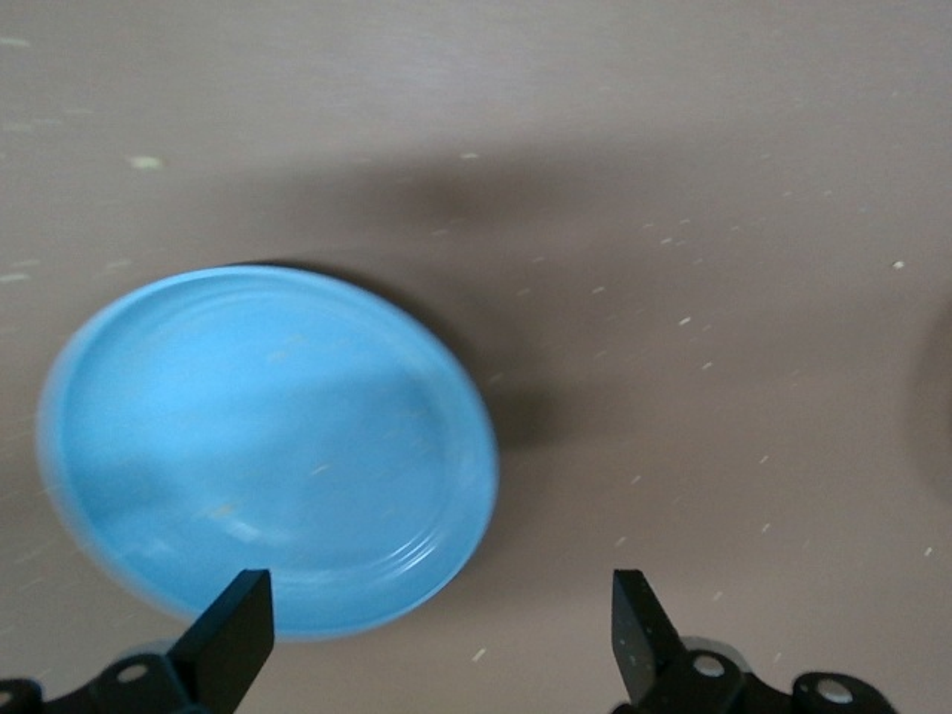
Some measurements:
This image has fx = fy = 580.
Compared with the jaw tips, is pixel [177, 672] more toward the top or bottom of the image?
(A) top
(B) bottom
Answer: B
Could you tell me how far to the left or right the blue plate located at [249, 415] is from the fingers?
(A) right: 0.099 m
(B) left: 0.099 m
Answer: B
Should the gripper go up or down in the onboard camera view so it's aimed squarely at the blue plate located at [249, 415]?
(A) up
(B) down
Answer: A
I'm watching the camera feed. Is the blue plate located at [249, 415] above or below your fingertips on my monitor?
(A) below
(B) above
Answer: B
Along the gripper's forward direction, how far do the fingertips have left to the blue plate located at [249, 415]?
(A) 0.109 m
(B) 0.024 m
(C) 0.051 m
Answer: A
